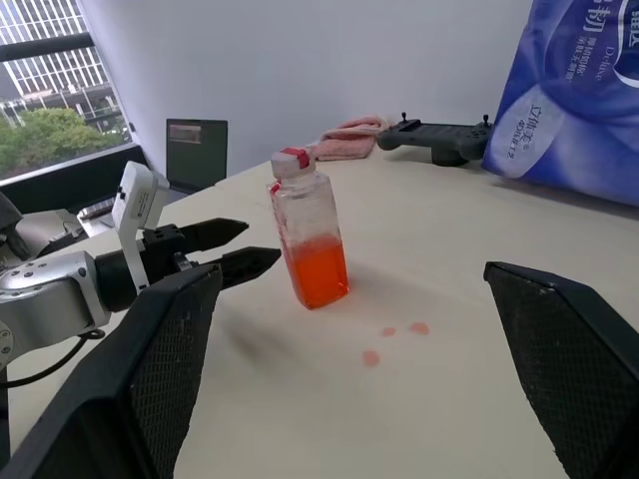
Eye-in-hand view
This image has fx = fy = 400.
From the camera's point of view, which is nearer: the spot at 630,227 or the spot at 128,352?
the spot at 128,352
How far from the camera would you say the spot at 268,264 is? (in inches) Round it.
13 in
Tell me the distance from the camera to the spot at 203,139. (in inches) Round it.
41 in
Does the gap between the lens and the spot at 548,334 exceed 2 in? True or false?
true
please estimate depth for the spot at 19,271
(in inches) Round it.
11 in
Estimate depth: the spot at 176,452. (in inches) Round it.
3 in
